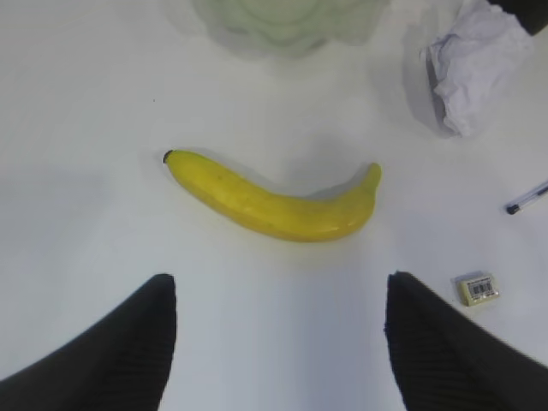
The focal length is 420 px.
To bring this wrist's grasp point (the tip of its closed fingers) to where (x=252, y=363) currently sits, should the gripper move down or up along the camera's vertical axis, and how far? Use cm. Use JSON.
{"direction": "down", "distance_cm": 11.1}

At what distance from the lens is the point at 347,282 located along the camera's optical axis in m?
0.378

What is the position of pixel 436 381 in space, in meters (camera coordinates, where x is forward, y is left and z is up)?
(0.088, -0.034, -0.040)

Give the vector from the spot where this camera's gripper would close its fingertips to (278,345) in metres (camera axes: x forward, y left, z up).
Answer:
(0.238, -0.002, -0.099)

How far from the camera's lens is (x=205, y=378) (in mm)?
345

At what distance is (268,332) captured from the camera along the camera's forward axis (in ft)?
1.179

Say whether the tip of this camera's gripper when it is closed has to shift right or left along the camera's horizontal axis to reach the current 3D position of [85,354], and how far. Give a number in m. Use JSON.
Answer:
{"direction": "left", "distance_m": 0.037}

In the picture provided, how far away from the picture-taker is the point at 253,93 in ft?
1.355

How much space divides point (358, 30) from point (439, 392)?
0.420 m

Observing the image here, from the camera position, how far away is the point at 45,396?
6.5 cm

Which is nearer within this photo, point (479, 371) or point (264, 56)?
point (479, 371)

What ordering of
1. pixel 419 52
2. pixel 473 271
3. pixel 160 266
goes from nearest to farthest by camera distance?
pixel 160 266, pixel 473 271, pixel 419 52

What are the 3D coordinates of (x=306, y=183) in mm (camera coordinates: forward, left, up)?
(396, -30, 7)

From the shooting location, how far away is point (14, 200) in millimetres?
360

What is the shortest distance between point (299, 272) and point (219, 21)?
0.858 feet

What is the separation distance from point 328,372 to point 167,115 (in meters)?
0.270

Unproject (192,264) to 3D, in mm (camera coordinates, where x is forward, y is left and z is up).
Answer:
(365, 71, -63)

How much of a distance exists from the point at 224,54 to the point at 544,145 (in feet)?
1.117

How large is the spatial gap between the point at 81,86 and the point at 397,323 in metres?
0.375

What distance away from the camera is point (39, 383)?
69 millimetres

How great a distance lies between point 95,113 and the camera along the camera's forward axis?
38.8cm

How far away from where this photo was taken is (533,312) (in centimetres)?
39.5

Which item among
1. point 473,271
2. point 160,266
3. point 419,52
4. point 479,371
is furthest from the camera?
point 419,52

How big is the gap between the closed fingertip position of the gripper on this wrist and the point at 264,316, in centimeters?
25.3

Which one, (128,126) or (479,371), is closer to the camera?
(479,371)

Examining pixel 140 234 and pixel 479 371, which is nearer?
pixel 479 371
